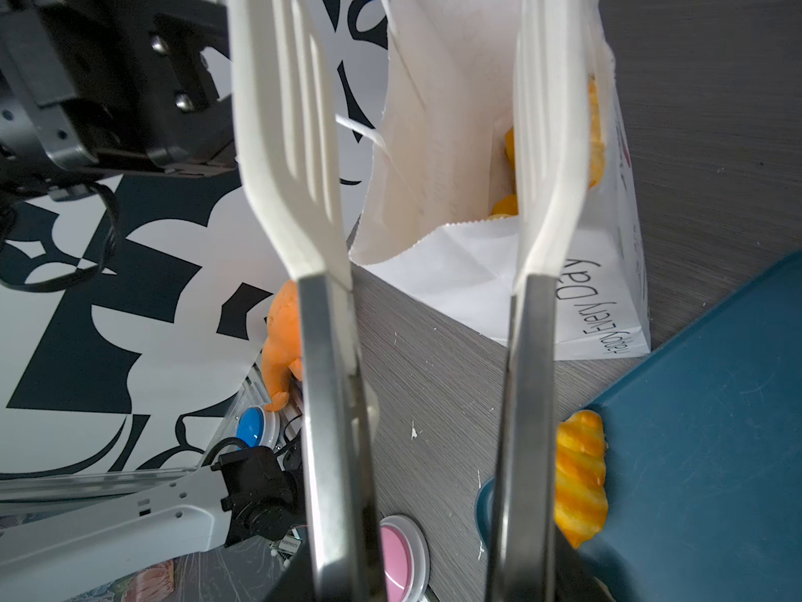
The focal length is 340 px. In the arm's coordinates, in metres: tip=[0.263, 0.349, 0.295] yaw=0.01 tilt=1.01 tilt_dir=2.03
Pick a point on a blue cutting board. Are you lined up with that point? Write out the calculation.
Blue cutting board: pixel (774, 427)
Where the gripper would land if lowered straight down: (603, 475)
Gap right in the image ≈ 0.117 m
Gap up in the image ≈ 0.031 m
Image right, in the arm's axes = (cos(yaw), sin(yaw)) = (cos(0.01), sin(0.01)) = (1.000, 0.010)
Image up, in the arm's axes = (-sin(yaw), cos(yaw)) = (-0.010, 1.000)
Move = gap right × image right + gap up × image up = 0.117 × (1.000, 0.010) + 0.031 × (-0.010, 1.000) = (0.117, 0.032) m
Target = tip + move = (0.263, 0.349) + (0.117, 0.032) = (0.380, 0.381) m
Length of the move = √(0.117² + 0.032²) = 0.121 m
Lined up (within 0.02 m)? 0.121 ≥ 0.02, so no
